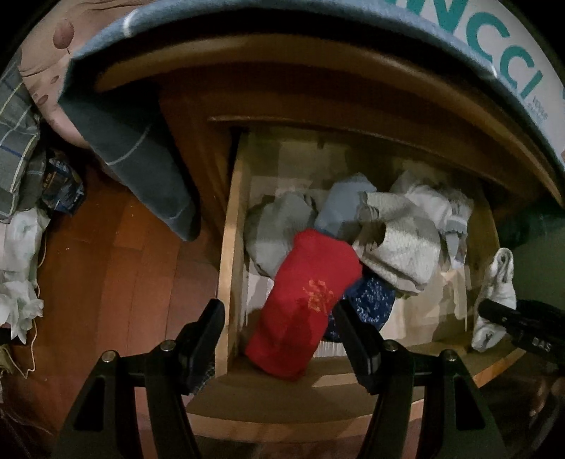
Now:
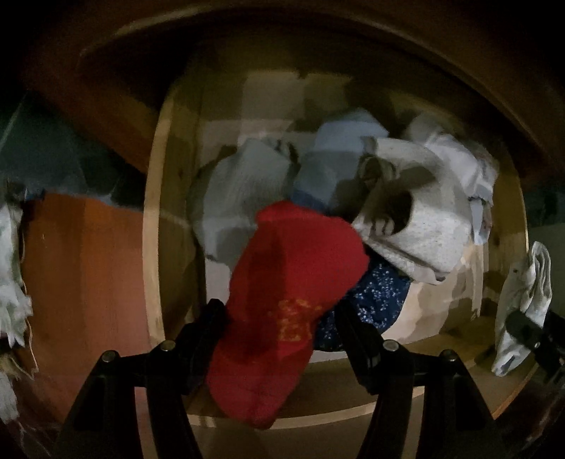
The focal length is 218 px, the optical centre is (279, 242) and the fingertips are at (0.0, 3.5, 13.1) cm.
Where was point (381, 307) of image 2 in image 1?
[374, 307]
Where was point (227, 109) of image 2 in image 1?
[268, 169]
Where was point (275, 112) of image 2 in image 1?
[301, 173]
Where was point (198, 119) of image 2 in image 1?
[251, 174]
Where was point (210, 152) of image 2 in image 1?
[256, 199]
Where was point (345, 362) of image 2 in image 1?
[345, 360]
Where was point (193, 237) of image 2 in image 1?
[245, 252]
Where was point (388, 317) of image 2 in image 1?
[380, 315]
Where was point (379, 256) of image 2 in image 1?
[370, 270]
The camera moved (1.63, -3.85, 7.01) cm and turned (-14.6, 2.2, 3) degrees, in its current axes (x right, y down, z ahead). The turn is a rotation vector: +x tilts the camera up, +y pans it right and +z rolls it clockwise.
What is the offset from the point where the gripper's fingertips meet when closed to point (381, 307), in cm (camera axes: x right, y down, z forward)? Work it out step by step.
Match in image 1: (374, 307)
Lens distortion: large, but it mostly cancels out here
With the camera's turn undone = (374, 307) rotated by (14.6, -2.2, -3) degrees = (362, 245)
Shift in y = 245 - 307 = -62 px
Pixels from centre = 245 - 242 = 3 px
Depth = (focal length * move down - pixels from centre * move ahead) / shift = (218 * (-3.85) - 3 * 7.01) / (-62) = (-839.3 - 21.03) / (-62) = -860.33 / (-62) = 13.9 cm
Right of the camera ≈ 7.4 cm
Down from the camera ≈ 4.6 cm
Offset = (right, down, depth) - fingertips = (7.4, 4.6, 13.9) - (0.0, 3.5, 13.1) = (7.4, 1.1, 0.8) cm
If I closed now, would that point be between the fingertips? no
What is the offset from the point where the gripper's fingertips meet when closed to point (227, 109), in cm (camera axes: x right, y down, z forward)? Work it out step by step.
Match in image 1: (268, 169)
Lens distortion: too large to triangulate
Depth by eye ≈ 16.6 cm
Right of the camera ≈ -4.6 cm
Down from the camera ≈ -12.0 cm
Offset = (right, down, depth) - fingertips = (-4.6, -12.0, 16.6) - (0.0, 3.5, 13.1) = (-4.6, -15.5, 3.5) cm
If I closed now, would that point be between the fingertips? no
